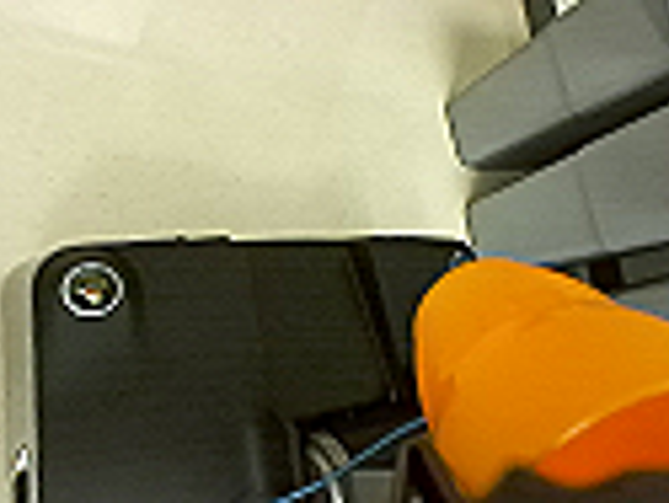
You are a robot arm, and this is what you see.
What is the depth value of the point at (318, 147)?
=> 103.8 cm.
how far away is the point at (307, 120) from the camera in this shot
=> 104.2 cm.
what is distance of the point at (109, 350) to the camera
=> 49.2 cm.
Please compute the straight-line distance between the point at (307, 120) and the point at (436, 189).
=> 34.1 cm.
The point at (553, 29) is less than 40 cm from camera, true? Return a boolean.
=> False
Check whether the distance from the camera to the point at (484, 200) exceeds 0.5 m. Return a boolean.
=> True
